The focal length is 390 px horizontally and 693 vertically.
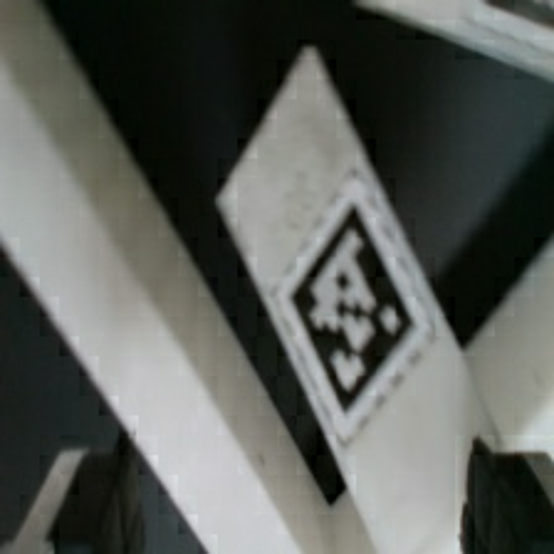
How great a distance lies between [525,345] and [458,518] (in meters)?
0.05

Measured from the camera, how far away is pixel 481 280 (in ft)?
0.42

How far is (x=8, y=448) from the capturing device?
13.8cm

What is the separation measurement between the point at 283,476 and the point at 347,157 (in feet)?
0.20

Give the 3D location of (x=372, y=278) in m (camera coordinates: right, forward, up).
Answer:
(0.020, 0.087, -0.001)

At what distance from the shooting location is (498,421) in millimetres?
113

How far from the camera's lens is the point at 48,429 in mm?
137

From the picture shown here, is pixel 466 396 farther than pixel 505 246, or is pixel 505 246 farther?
pixel 505 246

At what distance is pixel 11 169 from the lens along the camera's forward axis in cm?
8.8

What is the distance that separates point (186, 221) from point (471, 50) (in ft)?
0.29

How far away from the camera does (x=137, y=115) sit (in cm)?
11.6

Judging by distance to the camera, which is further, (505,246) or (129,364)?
(505,246)

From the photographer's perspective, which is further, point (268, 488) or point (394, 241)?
point (268, 488)

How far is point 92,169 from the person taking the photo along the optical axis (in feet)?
0.32

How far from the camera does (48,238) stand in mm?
92

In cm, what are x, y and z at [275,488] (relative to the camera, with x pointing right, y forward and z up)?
(-0.2, 11.4, -3.6)

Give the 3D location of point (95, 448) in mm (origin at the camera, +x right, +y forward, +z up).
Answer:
(-66, 139, -35)

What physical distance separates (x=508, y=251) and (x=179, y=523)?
126 millimetres

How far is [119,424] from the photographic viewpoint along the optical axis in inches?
5.41

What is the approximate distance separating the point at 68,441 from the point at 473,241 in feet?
0.47

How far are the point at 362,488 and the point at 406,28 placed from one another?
73 millimetres
